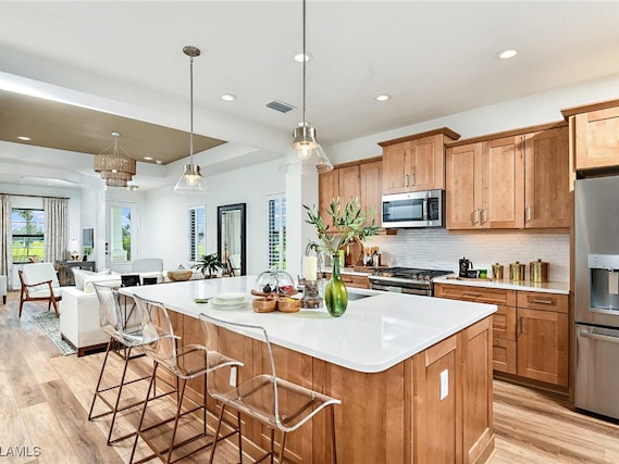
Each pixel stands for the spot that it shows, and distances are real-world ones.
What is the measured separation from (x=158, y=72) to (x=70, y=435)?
2894 mm

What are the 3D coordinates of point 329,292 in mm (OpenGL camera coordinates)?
(111, -344, -1998)

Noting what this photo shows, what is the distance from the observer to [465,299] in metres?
3.52

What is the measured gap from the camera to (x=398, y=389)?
1.49 meters

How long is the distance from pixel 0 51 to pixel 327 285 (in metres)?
3.06

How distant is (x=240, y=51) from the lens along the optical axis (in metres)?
2.78

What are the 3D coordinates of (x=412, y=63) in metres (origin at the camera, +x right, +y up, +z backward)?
(0.86, 1.41, -2.95)

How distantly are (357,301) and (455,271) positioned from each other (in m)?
2.28

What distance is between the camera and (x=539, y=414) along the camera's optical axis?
108 inches

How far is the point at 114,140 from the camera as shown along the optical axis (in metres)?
6.08

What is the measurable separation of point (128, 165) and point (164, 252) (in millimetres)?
4407

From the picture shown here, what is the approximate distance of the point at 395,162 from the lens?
4368 mm

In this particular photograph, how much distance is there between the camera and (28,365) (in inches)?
147

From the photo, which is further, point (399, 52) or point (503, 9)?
point (399, 52)

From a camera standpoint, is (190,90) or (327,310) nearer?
(327,310)

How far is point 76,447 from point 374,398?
208cm

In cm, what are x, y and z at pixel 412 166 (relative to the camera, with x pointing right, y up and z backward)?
(123, 78, -421)

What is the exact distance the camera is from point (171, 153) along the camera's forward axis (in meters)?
7.18

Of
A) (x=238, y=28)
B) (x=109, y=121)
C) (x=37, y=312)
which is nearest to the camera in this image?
(x=238, y=28)

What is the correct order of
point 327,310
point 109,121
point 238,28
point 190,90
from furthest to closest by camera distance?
1. point 109,121
2. point 190,90
3. point 238,28
4. point 327,310

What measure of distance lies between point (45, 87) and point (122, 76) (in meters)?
0.60

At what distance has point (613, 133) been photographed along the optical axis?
2.74 meters

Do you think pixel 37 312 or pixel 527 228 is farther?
pixel 37 312
